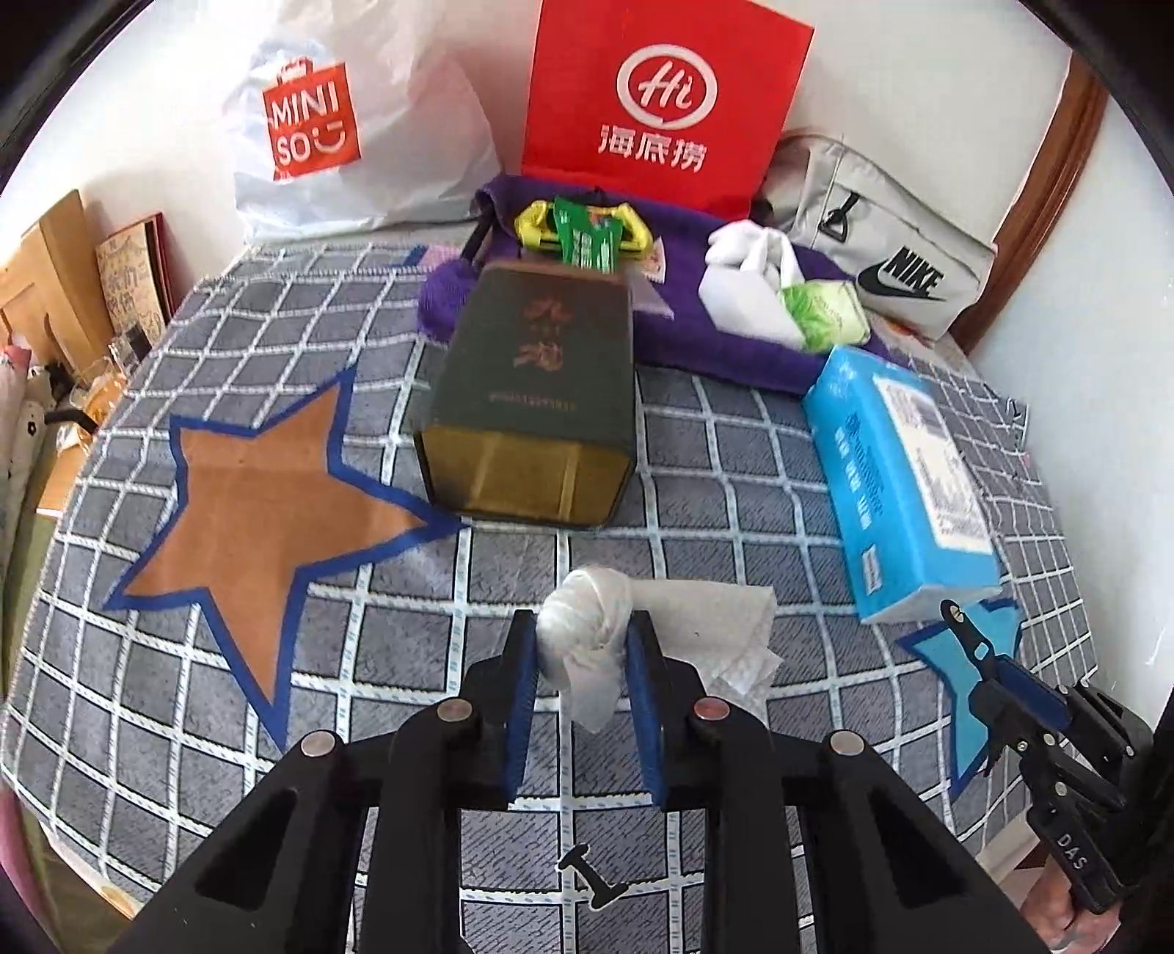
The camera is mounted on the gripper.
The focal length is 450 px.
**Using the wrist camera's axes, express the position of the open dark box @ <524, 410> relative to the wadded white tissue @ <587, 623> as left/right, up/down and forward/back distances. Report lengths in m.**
0.021 m to the left, 0.062 m up, 0.045 m forward

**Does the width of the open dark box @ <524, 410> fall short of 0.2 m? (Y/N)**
Y

